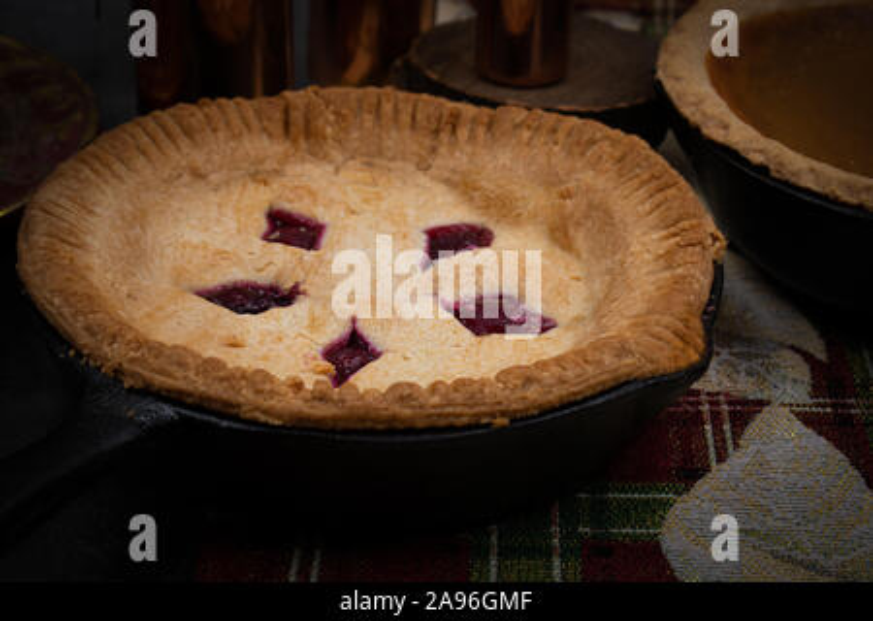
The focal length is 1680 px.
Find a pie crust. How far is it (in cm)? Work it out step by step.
Position in the image: (357, 189)
Endpoints: (20, 247), (718, 259)
Size in the image = sqrt((718 - 20)**2 + (259 - 247)**2) = 698 px
Real size ~ 26.3 cm
Depth = focal length * real size / size in the image = 1680 * 26.3 / 698 = 63.3 cm
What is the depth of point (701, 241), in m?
0.607
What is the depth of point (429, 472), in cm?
53.3
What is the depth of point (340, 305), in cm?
61.6
